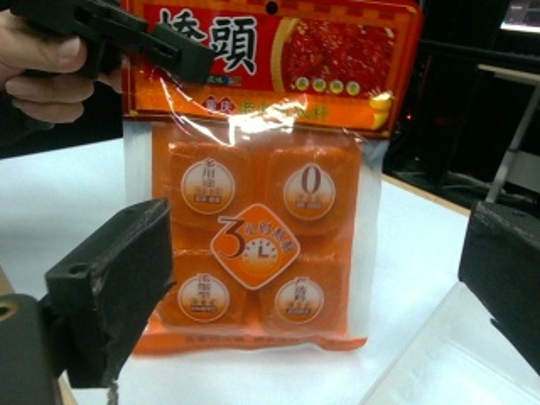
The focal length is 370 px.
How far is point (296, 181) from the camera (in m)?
0.24
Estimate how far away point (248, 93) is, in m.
0.24
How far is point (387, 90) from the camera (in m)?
0.24
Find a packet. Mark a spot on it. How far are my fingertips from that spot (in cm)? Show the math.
Where the fingertips would meet: pixel (308, 223), depth ≈ 11.2 cm
Packet: pixel (257, 145), depth ≈ 23.7 cm
Forward = object depth - fingertip depth = 23.7 - 11.2 = 12.5 cm
Right of the fingertips ≈ -2.3 cm
Down from the fingertips ≈ -4.3 cm
Distance = √(forward² + right² + down²) = √(12.5² + (-2.3)² + (-4.3)²) = 13.4 cm
